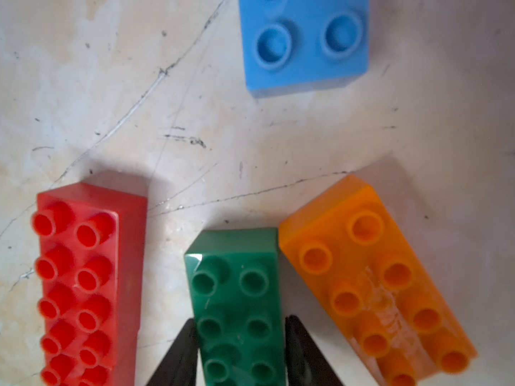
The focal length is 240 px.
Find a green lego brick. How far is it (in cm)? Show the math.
Location: (234, 270)
Opposite edges: (195, 326), (282, 320)
Apparent span = sqrt((282 - 195)^2 + (326 - 320)^2) = 87 px
Real span ≈ 3.1 cm
Depth = focal length * real span / apparent span = 240 * 3.1 / 87 = 8.6 cm
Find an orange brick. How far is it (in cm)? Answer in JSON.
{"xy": [375, 285], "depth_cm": 7.7}
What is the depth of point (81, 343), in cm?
10.2
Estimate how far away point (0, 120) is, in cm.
10.4
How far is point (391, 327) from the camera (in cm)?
7.9
